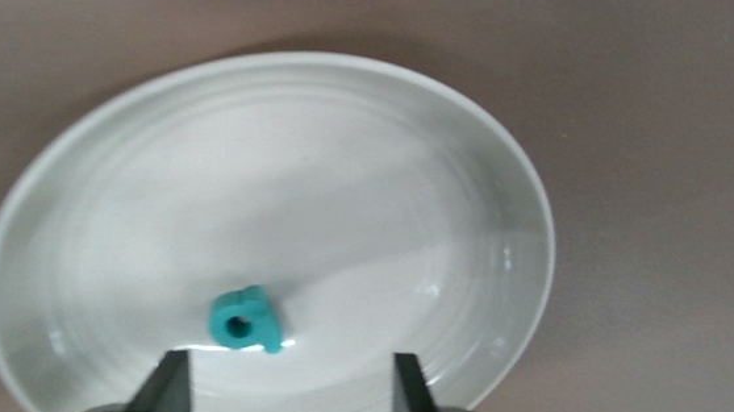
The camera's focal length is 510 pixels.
Q1. vertical offset, wrist-cam image, gripper line to the beige plate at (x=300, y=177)
(in cm)
A1. Up by 6.3 centimeters.

Q2. How much reach is still needed along the approach axis to get level with the beige plate? (in cm)
A2. 2.1 centimeters.

